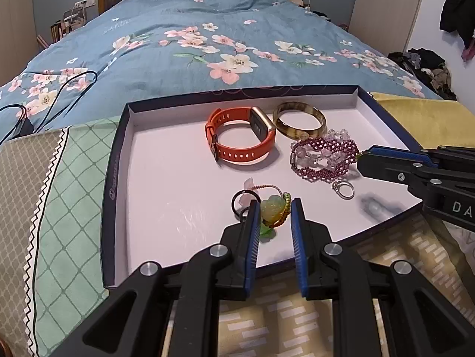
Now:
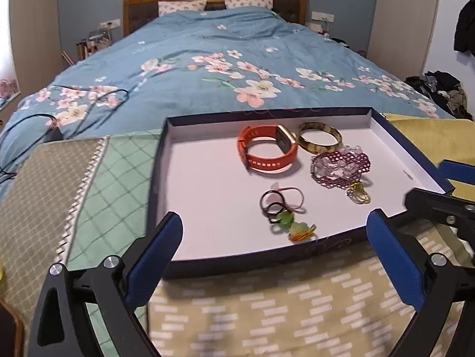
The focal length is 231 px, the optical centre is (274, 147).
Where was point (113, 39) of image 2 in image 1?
[88, 18]
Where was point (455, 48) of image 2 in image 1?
[441, 27]
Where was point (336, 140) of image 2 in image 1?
[319, 123]
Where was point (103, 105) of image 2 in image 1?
[73, 89]
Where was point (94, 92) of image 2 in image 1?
[65, 76]
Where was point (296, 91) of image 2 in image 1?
[274, 65]
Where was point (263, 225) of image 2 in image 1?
hidden
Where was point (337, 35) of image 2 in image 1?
[318, 8]
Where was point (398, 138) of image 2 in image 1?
[388, 122]
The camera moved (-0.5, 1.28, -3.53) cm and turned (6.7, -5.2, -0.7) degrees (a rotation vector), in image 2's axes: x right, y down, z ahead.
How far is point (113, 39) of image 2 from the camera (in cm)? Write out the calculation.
Match in image 1: (88, 18)
Lens distortion: too large to triangulate
Depth ≈ 174.3 cm
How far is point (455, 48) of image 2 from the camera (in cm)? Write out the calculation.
Match in image 1: (441, 27)
Lens distortion: too large to triangulate
Depth ≈ 119.5 cm
